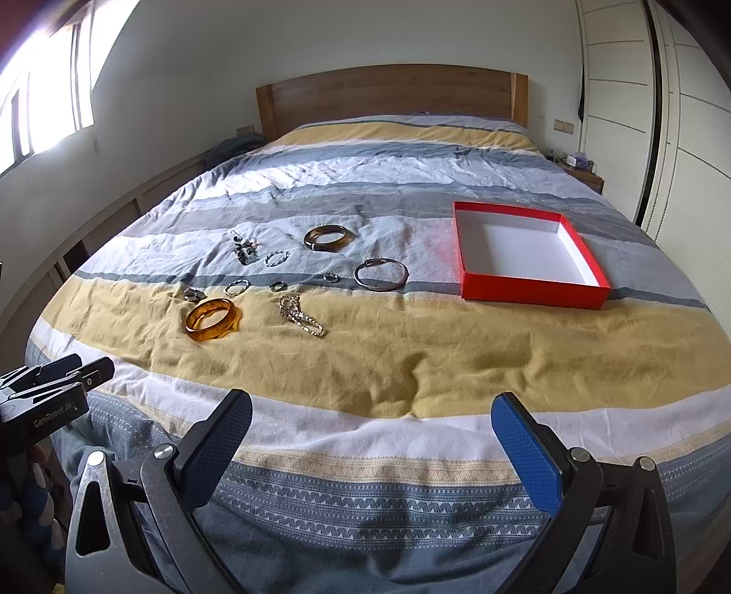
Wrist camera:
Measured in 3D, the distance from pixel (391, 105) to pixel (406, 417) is 189.3 centimetres.
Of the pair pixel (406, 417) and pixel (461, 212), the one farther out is pixel (461, 212).
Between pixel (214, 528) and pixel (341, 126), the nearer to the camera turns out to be pixel (214, 528).
